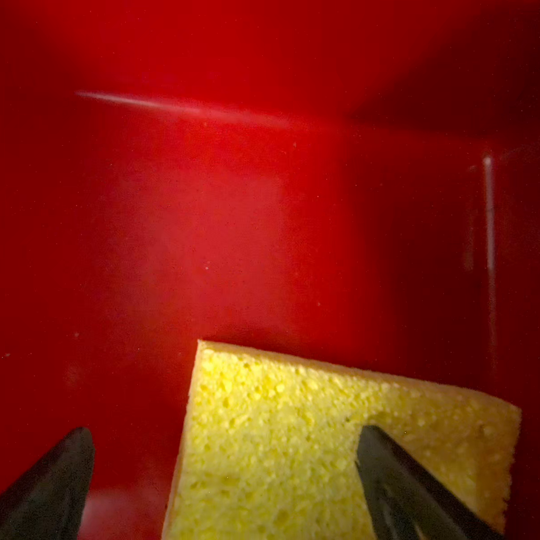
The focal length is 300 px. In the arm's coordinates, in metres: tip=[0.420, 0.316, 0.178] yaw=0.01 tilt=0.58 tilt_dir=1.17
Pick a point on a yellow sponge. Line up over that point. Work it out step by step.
Yellow sponge: at (278, 411)
Spot straight below the gripper: (228, 439)
Gap right in the image ~ 0.016 m
Gap up in the image ~ 0.008 m
Image right, in the arm's axes = (cos(yaw), sin(yaw)) = (cos(0.01), sin(0.01)) = (1.000, 0.010)
Image up, in the arm's axes = (-sin(yaw), cos(yaw)) = (-0.010, 1.000)
Move = gap right * image right + gap up * image up = 0.016 * (1.000, 0.010) + 0.008 * (-0.010, 1.000) = (0.016, 0.008) m
Goal = tip + move = (0.420, 0.316) + (0.016, 0.008) = (0.436, 0.324) m
Length of the move = sqrt(0.016**2 + 0.008**2) = 0.018 m
Lined up before moving (within 0.02 m)? 0.018 < 0.02, so yes
